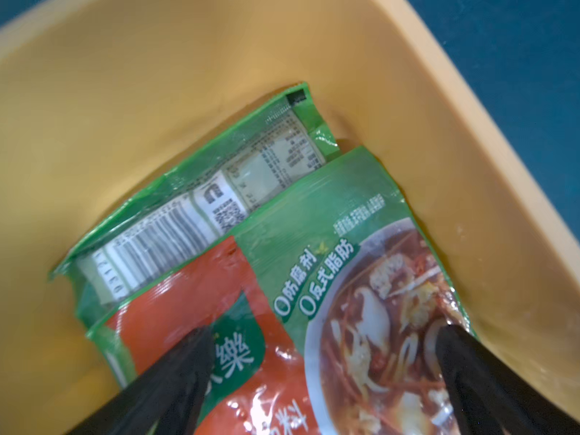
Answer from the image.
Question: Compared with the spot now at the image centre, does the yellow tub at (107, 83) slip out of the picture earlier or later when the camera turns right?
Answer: Earlier.

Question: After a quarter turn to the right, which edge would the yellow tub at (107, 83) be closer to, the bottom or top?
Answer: Top.

